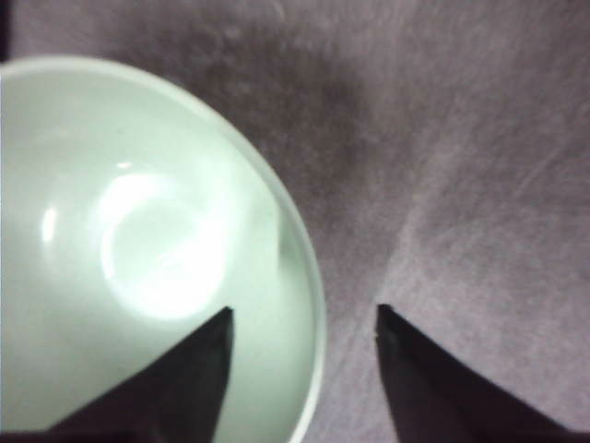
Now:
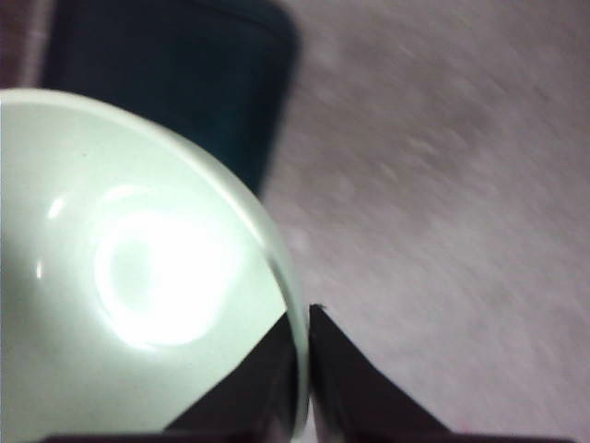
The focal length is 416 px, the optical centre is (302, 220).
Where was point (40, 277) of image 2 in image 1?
out of view
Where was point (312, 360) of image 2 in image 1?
on the gripper
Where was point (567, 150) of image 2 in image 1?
out of view
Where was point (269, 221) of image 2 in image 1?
moved
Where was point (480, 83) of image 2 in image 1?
out of view
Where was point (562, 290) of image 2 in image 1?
[481, 218]
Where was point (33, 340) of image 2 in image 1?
out of view
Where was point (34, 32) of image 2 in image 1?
out of view
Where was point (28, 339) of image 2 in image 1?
out of view
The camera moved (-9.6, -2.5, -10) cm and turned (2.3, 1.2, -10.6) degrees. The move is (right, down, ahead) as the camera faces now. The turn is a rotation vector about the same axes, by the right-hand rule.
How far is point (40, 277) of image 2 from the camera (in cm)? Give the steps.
Match in image 1: out of view, so can't triangulate
Depth ≈ 14.7 cm
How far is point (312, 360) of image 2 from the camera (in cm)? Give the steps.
Match in image 1: it moves with the camera, so can't triangulate
Depth ≈ 10.3 cm
